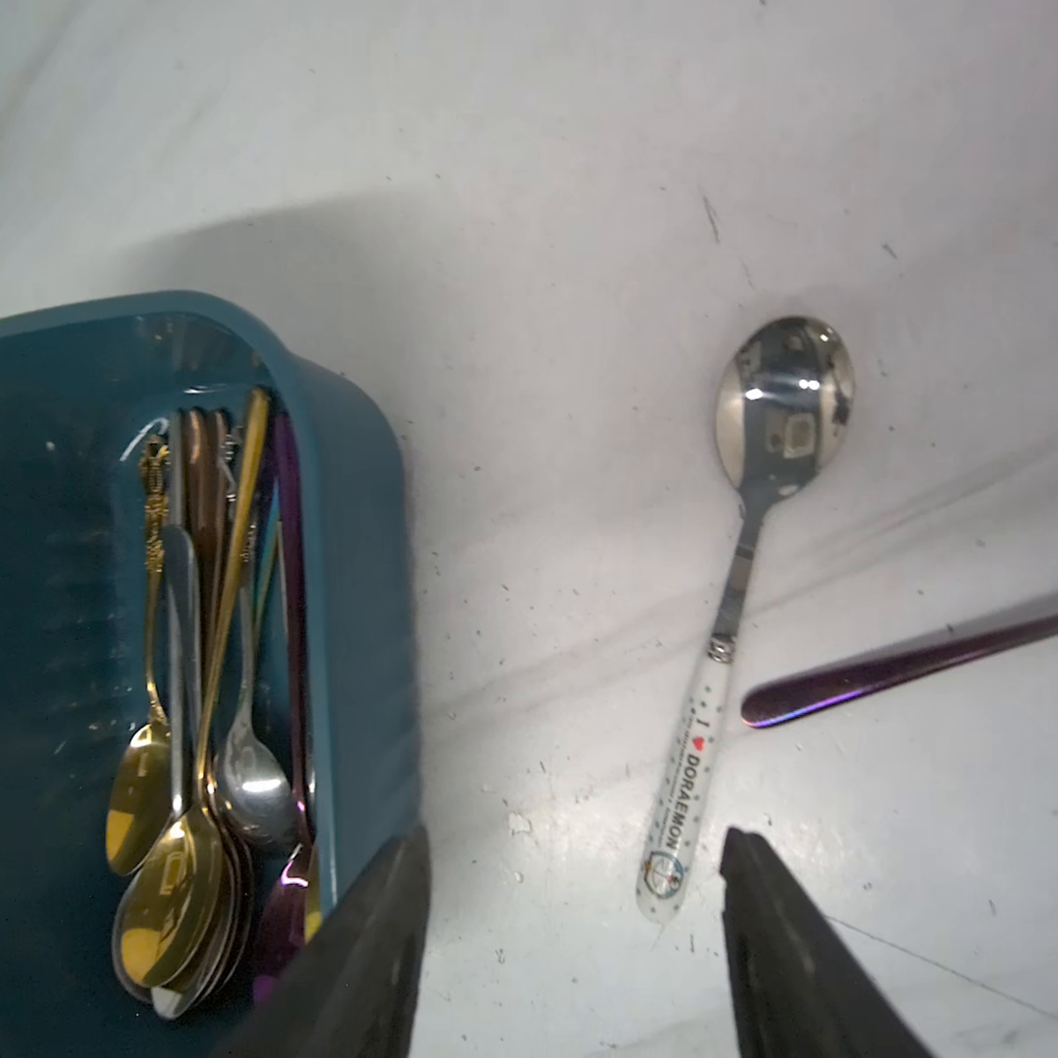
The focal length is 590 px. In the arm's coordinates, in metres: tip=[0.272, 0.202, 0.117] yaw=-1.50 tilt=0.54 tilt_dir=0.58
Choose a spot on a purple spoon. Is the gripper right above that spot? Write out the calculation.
Purple spoon: at (294, 901)
Going straight down, the gripper lands at: (663, 697)
Gap right in the picture ≈ -0.131 m
Gap up in the picture ≈ -0.076 m
Picture right, in the arm's axes = (cos(yaw), sin(yaw)) = (cos(-1.50), sin(-1.50)) = (0.071, -0.997)
Picture up, in the arm's axes = (-sin(yaw), cos(yaw)) = (0.997, 0.071)
Move = gap right · picture right + gap up · picture up = -0.131 · (0.071, -0.997) + (-0.076) · (0.997, 0.071) = (-0.085, 0.125) m
New position = tip + move = (0.272, 0.202) + (-0.085, 0.125) = (0.187, 0.327) m
Distance to move = √((-0.085)² + 0.125²) = 0.151 m
Lined up (within 0.02 m)? 0.151 ≥ 0.02, so no
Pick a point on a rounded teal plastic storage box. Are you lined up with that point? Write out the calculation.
Rounded teal plastic storage box: at (47, 391)
Going straight down, the gripper lands at: (663, 697)
Gap right in the picture ≈ -0.210 m
Gap up in the picture ≈ 0.095 m
Picture right, in the arm's axes = (cos(yaw), sin(yaw)) = (cos(-1.50), sin(-1.50)) = (0.071, -0.997)
Picture up, in the arm's axes = (-sin(yaw), cos(yaw)) = (0.997, 0.071)
Move = gap right · picture right + gap up · picture up = -0.210 · (0.071, -0.997) + 0.095 · (0.997, 0.071) = (0.080, 0.216) m
New position = tip + move = (0.272, 0.202) + (0.080, 0.216) = (0.352, 0.418) m
Distance to move = √(0.080² + 0.216²) = 0.230 m
Lined up (within 0.02 m)? 0.230 ≥ 0.02, so no
